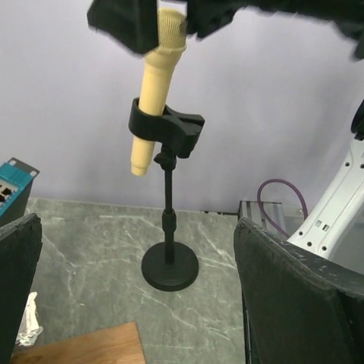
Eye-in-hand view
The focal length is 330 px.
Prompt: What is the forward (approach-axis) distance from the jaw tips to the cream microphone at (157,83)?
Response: 252 millimetres

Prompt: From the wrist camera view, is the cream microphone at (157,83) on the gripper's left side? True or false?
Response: false

